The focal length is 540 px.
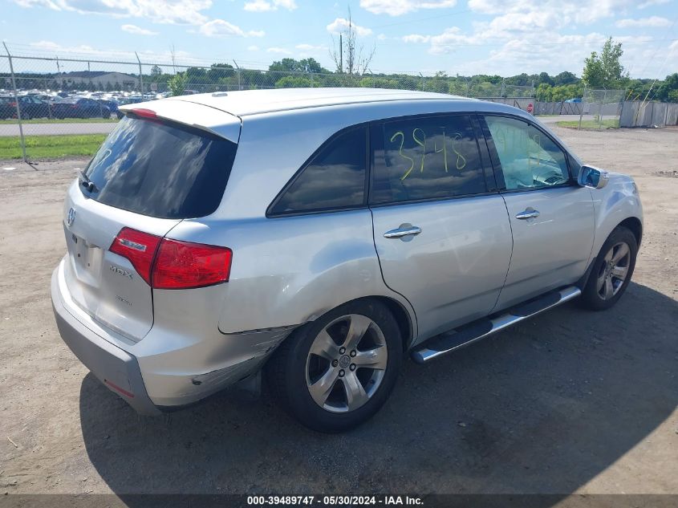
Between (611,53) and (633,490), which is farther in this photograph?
(611,53)

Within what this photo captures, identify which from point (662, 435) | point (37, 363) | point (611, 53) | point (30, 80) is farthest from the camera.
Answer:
point (611, 53)

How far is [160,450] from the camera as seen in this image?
301cm

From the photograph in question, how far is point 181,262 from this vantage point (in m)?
2.46

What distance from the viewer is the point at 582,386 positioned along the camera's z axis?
372 centimetres

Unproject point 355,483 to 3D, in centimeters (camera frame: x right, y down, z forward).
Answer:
(8, 117, 277)

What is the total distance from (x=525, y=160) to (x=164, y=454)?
3.12 m

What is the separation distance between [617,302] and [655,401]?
176 cm

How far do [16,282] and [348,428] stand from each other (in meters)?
3.91

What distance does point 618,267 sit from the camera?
16.3 feet

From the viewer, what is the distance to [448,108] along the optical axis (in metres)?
3.59

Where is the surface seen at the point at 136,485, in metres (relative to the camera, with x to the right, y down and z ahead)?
(-1.02, 1.17, 2.74)

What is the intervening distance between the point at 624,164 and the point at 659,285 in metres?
10.6

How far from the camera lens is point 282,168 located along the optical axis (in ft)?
9.07

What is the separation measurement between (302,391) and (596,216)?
9.65ft

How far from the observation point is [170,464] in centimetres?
289

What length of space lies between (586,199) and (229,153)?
3.02m

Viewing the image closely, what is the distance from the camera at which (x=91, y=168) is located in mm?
3297

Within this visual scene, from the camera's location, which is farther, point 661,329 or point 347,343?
point 661,329

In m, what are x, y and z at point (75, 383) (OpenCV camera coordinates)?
(-1.77, 0.86, 3.63)

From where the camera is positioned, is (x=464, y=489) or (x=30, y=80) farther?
(x=30, y=80)

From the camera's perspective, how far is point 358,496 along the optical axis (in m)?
2.69

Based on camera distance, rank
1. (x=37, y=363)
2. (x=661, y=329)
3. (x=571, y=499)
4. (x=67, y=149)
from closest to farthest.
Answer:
(x=571, y=499)
(x=37, y=363)
(x=661, y=329)
(x=67, y=149)
